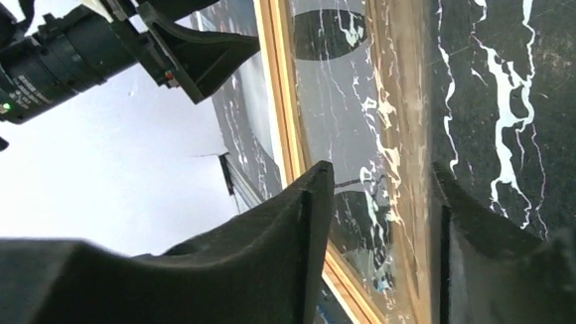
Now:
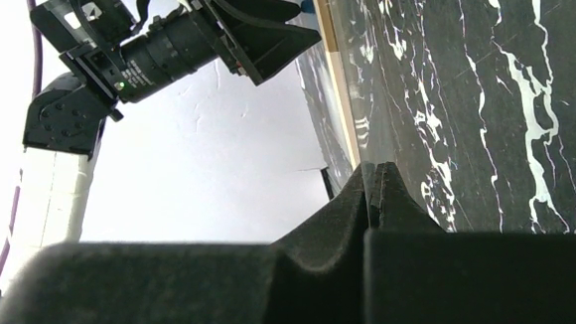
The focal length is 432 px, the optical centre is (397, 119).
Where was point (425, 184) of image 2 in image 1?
[366, 169]
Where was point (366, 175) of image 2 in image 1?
moved
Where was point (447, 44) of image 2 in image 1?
[417, 35]
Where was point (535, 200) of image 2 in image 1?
[498, 181]
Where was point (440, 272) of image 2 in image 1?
on the gripper
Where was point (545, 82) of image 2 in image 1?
[526, 77]
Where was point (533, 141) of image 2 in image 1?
[504, 129]
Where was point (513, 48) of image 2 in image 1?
[495, 44]
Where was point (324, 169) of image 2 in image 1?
[223, 155]
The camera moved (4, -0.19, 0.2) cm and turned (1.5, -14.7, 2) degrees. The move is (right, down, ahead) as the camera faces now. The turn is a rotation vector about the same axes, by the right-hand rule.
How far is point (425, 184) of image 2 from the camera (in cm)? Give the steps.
In image 1: (366, 169)
Lens distortion: small
Corrected for the turn = (366, 169) rotated by (-1.5, 14.7, -2) degrees = (480, 181)
Disparity in x = 480 − 425 = 55 px
Pixels from centre = 480 − 397 = 83 px
Depth = (focal length × move right − pixels from centre × move ahead) / disparity = (432 × 4 − 83 × 0.2) / 55 = (1728 − 16.6) / 55 = 1711.4 / 55 = 31.1 cm
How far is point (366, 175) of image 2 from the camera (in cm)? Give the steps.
In image 1: it moved, so can't triangulate
Depth ≈ 12.5 cm
